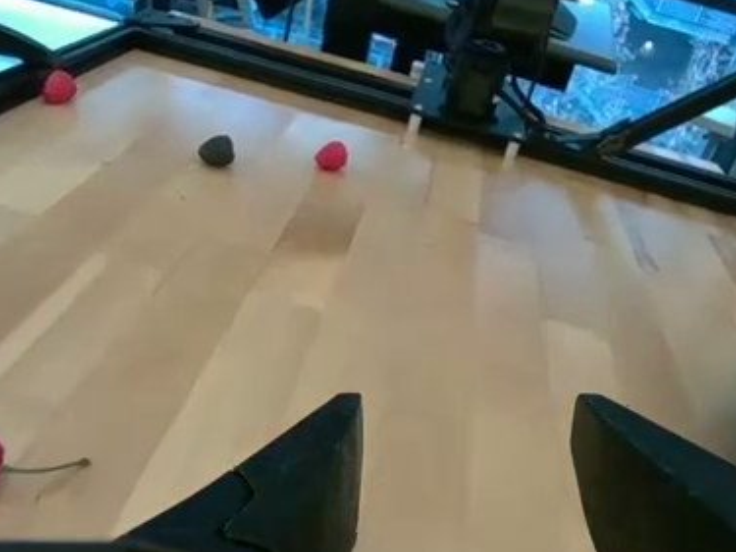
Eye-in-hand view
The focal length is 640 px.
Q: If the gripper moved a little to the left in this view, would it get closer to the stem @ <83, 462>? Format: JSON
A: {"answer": "yes"}
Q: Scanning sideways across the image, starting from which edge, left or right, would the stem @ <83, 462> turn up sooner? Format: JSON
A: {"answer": "left"}
